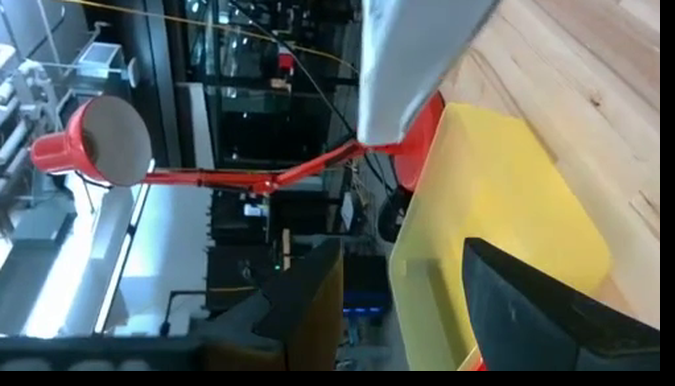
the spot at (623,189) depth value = 0.26 m
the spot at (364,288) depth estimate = 3.43 m
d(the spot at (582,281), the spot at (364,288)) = 3.26 m
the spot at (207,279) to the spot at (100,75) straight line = 2.32 m
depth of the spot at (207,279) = 3.91 m
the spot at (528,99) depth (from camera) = 0.37 m
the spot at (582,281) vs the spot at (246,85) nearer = the spot at (582,281)
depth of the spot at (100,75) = 4.42 m
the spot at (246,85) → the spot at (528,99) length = 4.54 m
